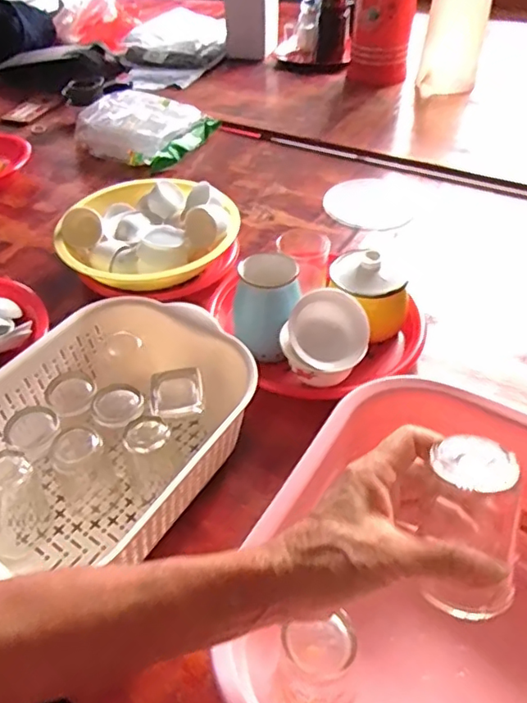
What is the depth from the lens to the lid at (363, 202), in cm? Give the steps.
Edges: (322, 205), (415, 205)
True size parallel to the image plane ≈ 15.3 cm
Apparent size = 415 - 322 = 93 px
Focal length ≈ 570 px
Depth = focal length * true size / apparent size = 570 * 15.3 / 93 = 93.8 cm
